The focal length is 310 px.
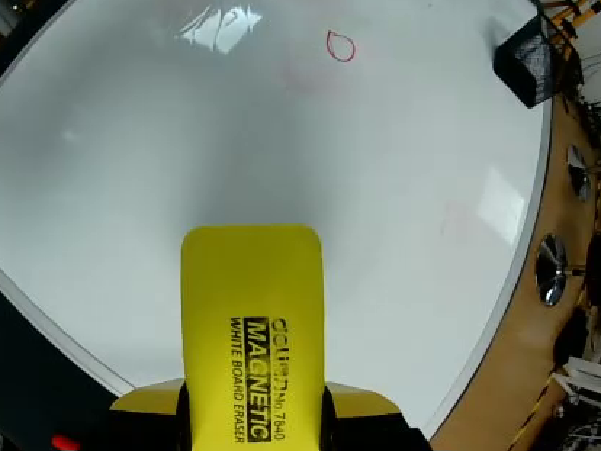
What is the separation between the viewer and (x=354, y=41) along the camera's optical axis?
0.834ft

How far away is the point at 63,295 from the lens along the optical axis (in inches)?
7.25

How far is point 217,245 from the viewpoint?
0.321ft

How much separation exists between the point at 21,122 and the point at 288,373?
1.053ft

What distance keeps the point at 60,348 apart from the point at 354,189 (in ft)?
0.897

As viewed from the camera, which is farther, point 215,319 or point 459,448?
point 459,448

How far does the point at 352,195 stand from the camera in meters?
0.232

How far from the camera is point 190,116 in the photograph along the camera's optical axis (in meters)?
0.219

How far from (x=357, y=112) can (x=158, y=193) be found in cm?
17.2

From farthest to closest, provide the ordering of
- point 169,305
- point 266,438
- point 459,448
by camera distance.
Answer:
1. point 459,448
2. point 169,305
3. point 266,438

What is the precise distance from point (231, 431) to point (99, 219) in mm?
193

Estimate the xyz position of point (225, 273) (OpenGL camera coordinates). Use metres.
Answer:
(-0.024, -0.015, -0.095)

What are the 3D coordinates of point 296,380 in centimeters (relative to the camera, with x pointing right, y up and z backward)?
(0.0, -4.7, -8.6)

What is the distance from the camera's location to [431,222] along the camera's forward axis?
24.2cm

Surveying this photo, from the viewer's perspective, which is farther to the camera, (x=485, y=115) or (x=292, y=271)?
(x=485, y=115)

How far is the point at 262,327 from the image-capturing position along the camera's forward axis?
0.293ft

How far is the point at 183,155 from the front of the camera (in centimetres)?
21.5
